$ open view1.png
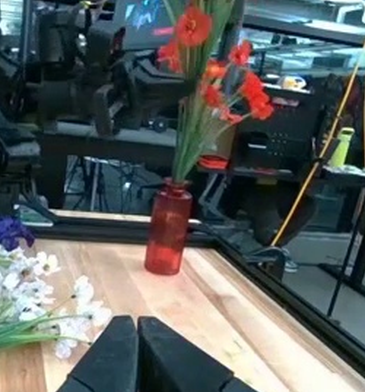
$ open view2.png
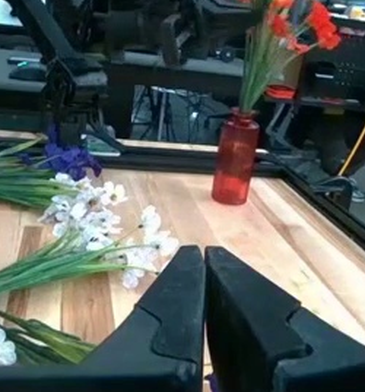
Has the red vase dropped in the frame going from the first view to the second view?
no
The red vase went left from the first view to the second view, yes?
no
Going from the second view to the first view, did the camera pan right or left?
right
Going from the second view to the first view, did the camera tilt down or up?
up
